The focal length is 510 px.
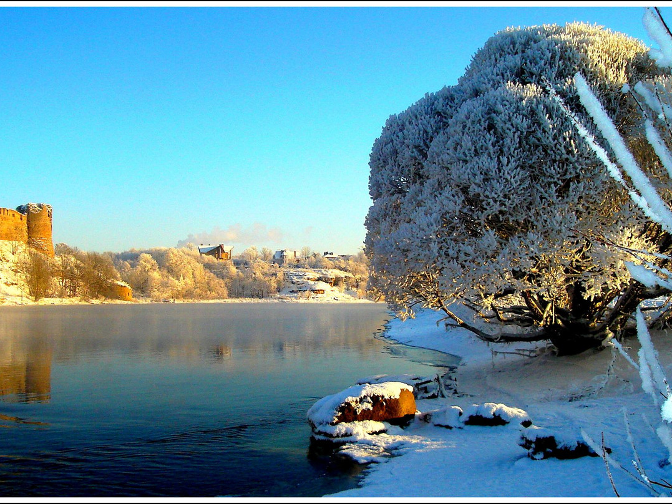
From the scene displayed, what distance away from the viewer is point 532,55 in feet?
44.5

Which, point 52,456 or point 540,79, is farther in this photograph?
point 540,79

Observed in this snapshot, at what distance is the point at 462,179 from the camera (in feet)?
39.1

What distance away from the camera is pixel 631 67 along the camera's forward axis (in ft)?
43.7

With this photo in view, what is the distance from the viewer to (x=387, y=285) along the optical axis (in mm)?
14562

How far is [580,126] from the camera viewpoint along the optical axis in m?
2.20

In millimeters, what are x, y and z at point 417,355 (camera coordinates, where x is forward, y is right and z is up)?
(25935, 4145, -5237)

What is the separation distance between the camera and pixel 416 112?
48.4ft

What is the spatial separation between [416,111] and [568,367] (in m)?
8.74

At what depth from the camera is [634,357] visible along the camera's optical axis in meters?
15.4

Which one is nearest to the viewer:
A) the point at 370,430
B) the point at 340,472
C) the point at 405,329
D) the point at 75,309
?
the point at 340,472

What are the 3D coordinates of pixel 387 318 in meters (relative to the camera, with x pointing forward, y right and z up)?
(59.09, 5.98, -7.68)

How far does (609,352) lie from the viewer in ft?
49.4

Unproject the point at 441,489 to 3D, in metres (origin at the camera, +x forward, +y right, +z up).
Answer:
(7.78, 1.60, -3.62)

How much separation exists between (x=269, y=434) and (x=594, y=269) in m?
8.93

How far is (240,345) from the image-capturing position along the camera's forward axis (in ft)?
97.1

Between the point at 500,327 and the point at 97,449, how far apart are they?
450 inches

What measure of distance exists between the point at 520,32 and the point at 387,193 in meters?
5.95

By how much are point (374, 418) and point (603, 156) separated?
1060 cm

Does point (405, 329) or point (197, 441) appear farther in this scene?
point (405, 329)

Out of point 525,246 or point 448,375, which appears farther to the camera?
point 448,375

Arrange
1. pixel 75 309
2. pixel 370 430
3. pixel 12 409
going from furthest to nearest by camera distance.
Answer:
pixel 75 309 → pixel 12 409 → pixel 370 430

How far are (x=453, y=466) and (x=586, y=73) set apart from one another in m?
9.74
